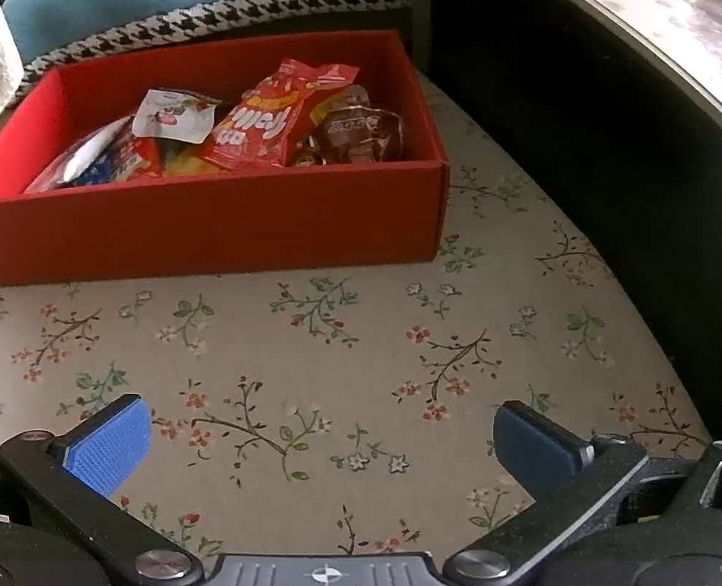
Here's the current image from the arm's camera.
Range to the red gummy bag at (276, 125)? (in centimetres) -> 32.3 cm.
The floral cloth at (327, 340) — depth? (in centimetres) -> 27.3 cm.
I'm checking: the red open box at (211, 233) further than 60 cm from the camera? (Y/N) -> N.
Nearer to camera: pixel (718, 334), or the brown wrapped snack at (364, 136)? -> Pixel (718, 334).
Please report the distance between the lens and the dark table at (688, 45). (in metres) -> 0.191 m.
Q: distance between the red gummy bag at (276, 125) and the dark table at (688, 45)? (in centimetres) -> 24.2 cm.
